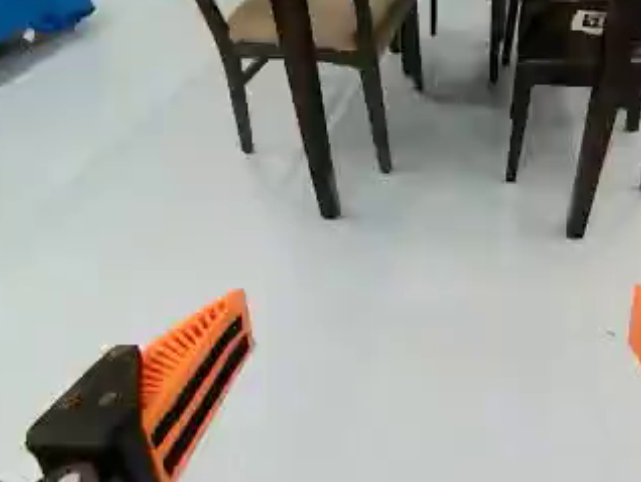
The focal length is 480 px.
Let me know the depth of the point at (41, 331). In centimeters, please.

roughly 127.9 centimeters

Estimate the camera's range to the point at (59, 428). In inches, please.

roughly 5.0 inches

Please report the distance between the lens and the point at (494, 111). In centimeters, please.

roughly 157.2 centimeters

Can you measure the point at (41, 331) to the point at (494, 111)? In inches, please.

roughly 55.0 inches

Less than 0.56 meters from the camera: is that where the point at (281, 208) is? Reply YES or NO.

NO

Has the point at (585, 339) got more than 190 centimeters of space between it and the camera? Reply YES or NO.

NO

